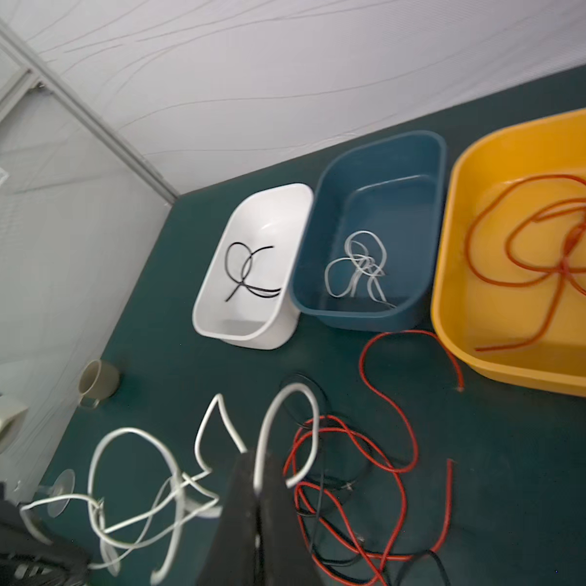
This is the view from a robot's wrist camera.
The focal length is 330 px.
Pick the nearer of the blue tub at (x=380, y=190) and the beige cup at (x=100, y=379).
The blue tub is nearer.
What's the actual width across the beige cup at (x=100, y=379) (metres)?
I'd put it at 0.074 m.
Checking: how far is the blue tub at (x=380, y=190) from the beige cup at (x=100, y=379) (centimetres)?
Straight line: 56.8 cm.
